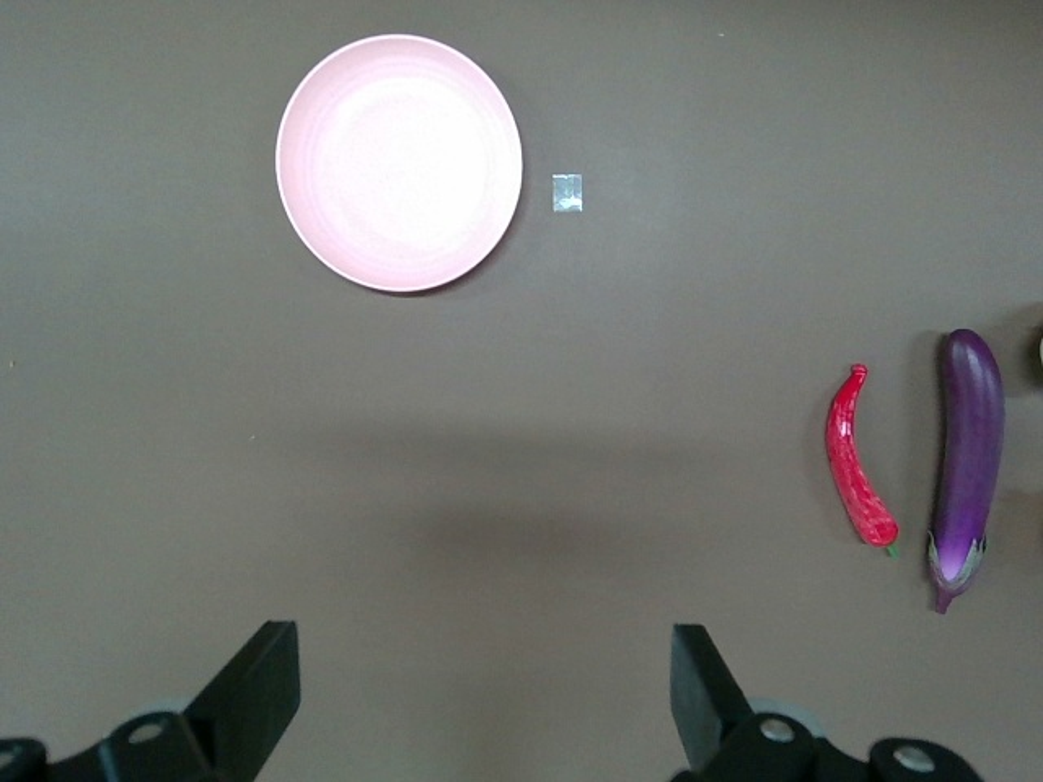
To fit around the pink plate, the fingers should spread 19.6cm.
